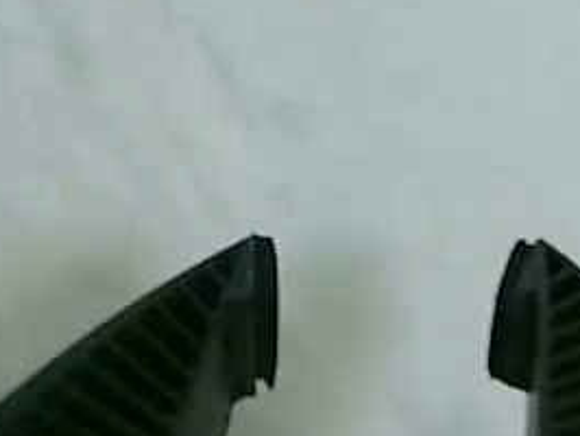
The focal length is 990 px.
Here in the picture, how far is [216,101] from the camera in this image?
16.1 centimetres

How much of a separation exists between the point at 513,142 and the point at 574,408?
66 millimetres

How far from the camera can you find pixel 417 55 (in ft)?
0.52

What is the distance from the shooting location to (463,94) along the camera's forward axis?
0.520 ft

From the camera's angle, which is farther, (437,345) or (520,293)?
(437,345)

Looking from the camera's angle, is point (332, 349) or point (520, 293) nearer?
point (520, 293)

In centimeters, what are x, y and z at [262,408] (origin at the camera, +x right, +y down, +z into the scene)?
(-0.4, 3.0, 15.9)

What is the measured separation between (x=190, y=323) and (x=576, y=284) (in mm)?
46

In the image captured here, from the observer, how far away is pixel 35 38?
16.4 centimetres

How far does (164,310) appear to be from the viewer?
117 millimetres

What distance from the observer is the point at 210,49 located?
162 millimetres

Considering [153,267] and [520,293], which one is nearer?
[520,293]

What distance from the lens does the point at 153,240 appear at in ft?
0.53

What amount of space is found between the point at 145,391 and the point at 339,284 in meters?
0.06

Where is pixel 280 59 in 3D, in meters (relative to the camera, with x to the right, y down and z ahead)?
(-0.002, -0.026, 0.161)

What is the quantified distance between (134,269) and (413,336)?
0.05 metres

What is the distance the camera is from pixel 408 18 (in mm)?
160

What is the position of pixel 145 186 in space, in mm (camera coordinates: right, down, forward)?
(-24, -5, 162)

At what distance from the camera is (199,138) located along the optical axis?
16.1 centimetres

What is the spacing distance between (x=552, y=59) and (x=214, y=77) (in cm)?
5.5

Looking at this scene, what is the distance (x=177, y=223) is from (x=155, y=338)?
0.164ft
